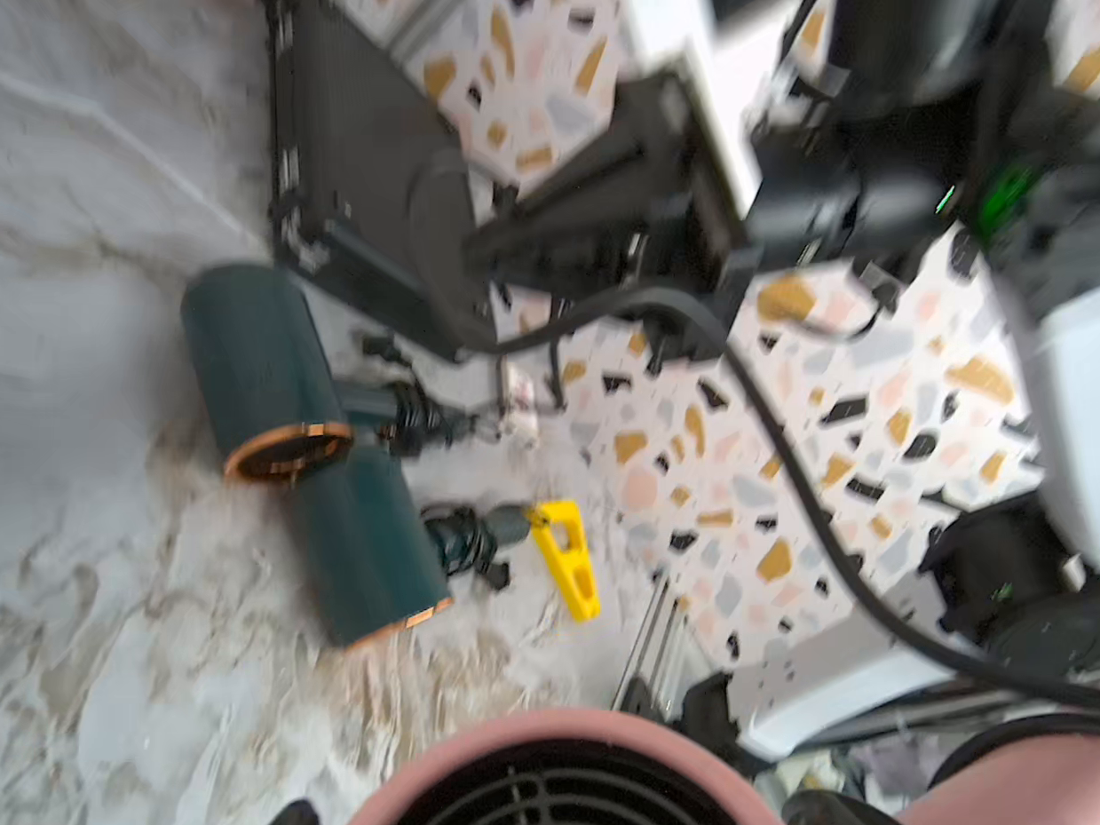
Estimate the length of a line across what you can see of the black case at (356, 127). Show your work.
Physical size ~ 28.7 cm
Edges: (335, 4), (391, 328)
Size in pixels = sqrt((391 - 335)**2 + (328 - 4)**2) = 329 px
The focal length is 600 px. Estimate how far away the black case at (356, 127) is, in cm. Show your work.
Depth = focal length * physical size / size in pixels = 600 * 28.7 / 329 = 52.3 cm
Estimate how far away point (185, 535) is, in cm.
33.3
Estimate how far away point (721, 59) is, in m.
0.176
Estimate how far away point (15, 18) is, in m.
0.356
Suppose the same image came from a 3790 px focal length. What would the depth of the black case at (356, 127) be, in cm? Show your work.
Depth = focal length * physical size / size in pixels = 3790 * 28.7 / 329 = 330.6 cm
